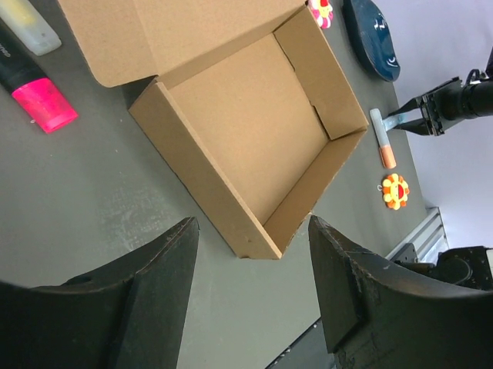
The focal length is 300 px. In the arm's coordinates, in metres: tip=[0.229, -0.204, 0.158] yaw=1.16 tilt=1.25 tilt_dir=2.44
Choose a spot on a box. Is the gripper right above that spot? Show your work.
Box: at (250, 111)
Spot straight below the gripper: (141, 241)
Offset right in the picture ≈ 0.114 m
Offset up in the picture ≈ 0.161 m
Picture right, in the arm's axes = (cos(yaw), sin(yaw)) = (cos(1.16), sin(1.16)) = (0.399, 0.917)
Picture up, in the arm's axes = (-sin(yaw), cos(yaw)) = (-0.917, 0.399)
Move = offset right × picture right + offset up × picture up = 0.114 × (0.399, 0.917) + 0.161 × (-0.917, 0.399) = (-0.102, 0.169) m
Target = tip + move = (0.229, -0.204) + (-0.102, 0.169) = (0.127, -0.035) m
Distance to move = √((-0.102)² + 0.169²) = 0.197 m
Lined up (within 0.02 m)? 0.197 ≥ 0.02, so no
